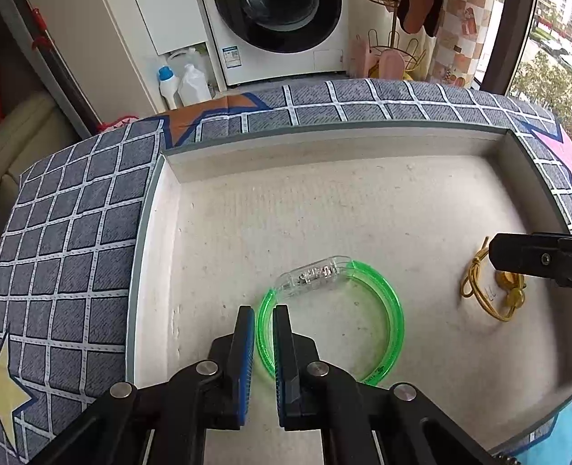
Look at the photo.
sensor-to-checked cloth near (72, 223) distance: 20 cm
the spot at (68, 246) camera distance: 19 cm
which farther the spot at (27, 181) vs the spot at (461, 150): the spot at (27, 181)
